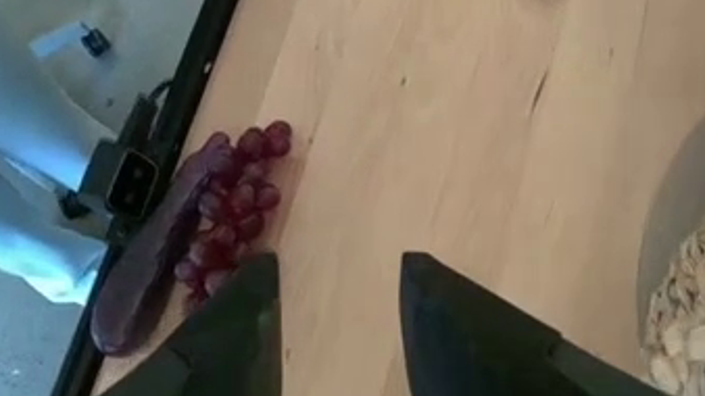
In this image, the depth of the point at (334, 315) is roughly 17.1 in.
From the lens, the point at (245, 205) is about 17.0 in away.
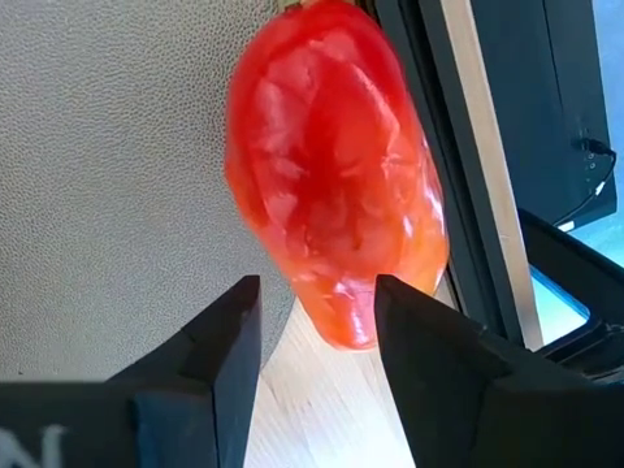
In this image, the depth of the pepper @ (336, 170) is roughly 4.6 in.
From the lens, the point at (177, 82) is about 5.5 in away.
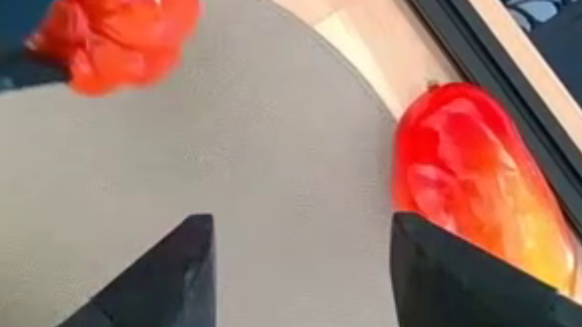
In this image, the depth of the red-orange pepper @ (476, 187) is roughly 10.7 in.
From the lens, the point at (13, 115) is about 13.5 in away.
